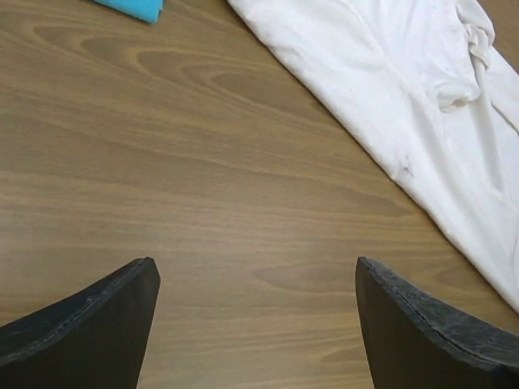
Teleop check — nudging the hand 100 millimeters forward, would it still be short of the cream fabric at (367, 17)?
yes
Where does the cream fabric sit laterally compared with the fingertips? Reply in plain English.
97 millimeters right, approximately.
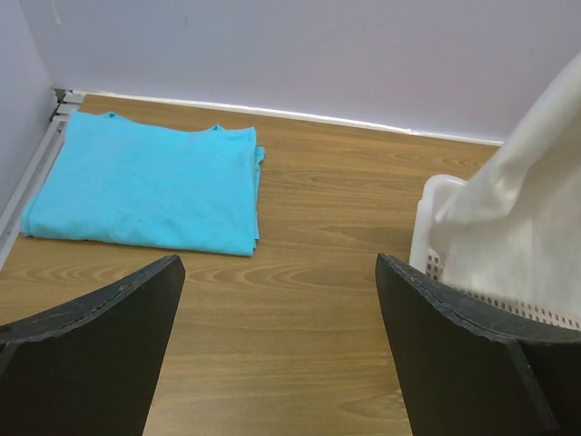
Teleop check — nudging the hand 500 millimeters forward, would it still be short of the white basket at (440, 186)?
no
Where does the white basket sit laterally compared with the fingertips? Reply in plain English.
186 millimeters right, approximately.
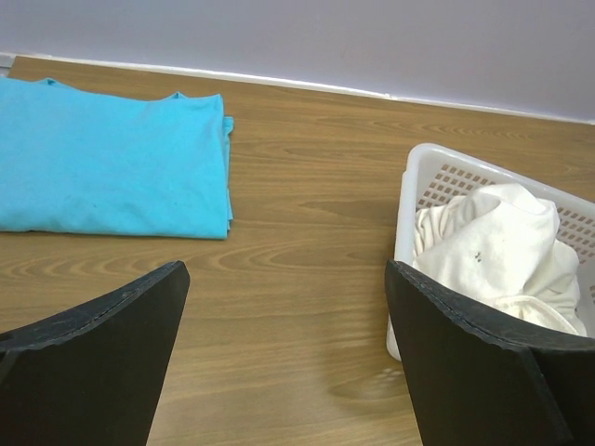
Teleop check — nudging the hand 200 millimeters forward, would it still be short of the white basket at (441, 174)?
yes
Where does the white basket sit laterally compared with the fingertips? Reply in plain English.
177 millimeters right, approximately.
